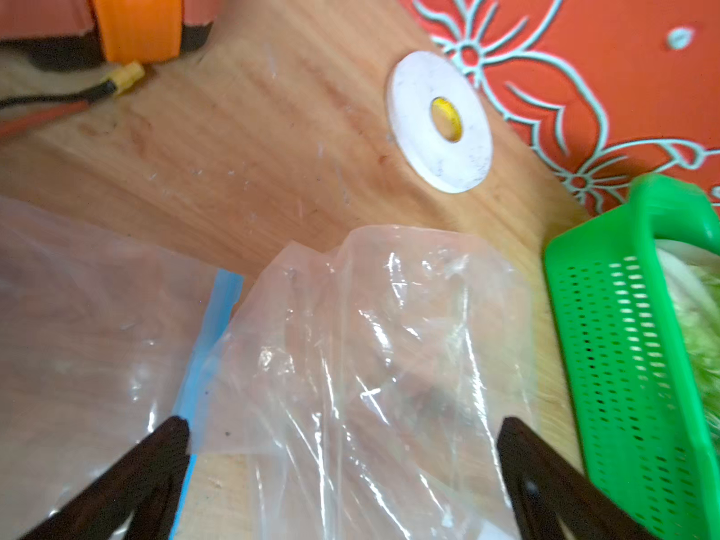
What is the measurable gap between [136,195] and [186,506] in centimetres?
14.0

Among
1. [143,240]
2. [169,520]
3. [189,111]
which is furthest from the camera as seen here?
[189,111]

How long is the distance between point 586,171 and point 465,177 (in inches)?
9.83

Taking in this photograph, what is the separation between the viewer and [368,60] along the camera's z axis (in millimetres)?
249

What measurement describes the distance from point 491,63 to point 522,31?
0.123ft

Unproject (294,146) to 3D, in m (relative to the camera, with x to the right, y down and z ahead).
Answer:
(-0.043, -0.077, 0.198)

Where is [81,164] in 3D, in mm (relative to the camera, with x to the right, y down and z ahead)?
(-129, -46, 133)

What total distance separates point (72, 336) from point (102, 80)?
0.114 m

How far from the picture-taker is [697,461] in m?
0.221

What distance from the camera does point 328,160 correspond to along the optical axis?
0.690 feet

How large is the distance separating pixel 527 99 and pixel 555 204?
121mm

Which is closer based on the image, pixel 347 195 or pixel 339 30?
pixel 347 195

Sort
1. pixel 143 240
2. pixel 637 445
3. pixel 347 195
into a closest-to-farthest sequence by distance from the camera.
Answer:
1. pixel 143 240
2. pixel 347 195
3. pixel 637 445

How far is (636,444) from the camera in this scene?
0.867ft

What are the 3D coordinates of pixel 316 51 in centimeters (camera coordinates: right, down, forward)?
(-3.3, -15.3, 22.1)

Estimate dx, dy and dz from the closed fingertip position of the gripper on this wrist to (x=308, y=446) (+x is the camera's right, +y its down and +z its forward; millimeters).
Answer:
(-26, 45, 75)

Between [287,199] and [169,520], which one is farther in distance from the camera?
[287,199]

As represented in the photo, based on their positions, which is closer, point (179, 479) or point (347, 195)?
point (179, 479)

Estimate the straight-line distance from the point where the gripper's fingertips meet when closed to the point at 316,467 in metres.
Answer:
0.097

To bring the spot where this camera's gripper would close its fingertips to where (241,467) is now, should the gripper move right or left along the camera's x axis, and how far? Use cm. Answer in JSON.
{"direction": "left", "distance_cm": 5.6}

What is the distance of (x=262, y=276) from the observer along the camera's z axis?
0.173 m

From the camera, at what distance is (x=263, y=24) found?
7.87 inches

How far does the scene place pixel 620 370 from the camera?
271mm

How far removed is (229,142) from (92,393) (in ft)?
0.442

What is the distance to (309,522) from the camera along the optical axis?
0.166 m

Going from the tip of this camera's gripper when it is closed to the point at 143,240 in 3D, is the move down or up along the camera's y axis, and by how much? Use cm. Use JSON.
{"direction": "up", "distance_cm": 6.2}

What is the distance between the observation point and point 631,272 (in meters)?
0.257
